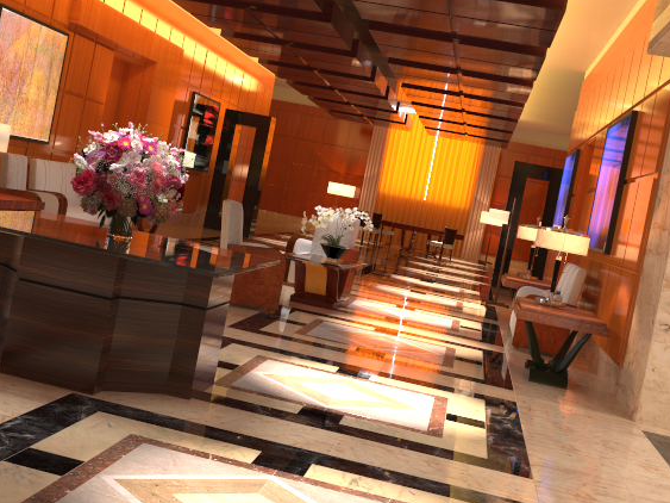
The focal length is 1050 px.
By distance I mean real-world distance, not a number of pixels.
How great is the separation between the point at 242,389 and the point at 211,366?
0.31 m

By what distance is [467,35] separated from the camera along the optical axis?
39.8 ft

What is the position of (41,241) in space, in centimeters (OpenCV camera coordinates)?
(-149, -5, 527)

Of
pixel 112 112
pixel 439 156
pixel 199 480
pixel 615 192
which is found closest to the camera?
pixel 199 480

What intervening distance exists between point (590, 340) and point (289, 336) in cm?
401

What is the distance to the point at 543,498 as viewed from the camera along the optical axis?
5097 mm

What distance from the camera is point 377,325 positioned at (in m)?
10.6

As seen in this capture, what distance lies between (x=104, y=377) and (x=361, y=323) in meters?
5.37

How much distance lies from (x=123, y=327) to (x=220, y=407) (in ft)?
2.22

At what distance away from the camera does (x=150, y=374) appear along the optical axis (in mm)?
5546

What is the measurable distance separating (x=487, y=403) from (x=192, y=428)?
2.95 meters

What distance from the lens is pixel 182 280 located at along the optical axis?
557 centimetres

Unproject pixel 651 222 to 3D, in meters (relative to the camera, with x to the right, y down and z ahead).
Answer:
(2.58, -0.25, 8.83)

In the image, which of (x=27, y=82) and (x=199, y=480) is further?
(x=27, y=82)

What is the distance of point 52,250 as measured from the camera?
5259 millimetres

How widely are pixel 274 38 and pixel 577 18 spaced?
14.8 ft

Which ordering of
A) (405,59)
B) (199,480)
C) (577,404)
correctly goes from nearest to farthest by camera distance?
(199,480), (577,404), (405,59)

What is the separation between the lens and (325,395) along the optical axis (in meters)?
6.51

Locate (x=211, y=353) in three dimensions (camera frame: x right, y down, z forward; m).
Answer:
(-0.69, 0.57, 5.89)

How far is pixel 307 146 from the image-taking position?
33011mm

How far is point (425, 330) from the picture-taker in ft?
36.2

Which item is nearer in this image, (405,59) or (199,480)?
(199,480)

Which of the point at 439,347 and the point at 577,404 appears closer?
the point at 577,404
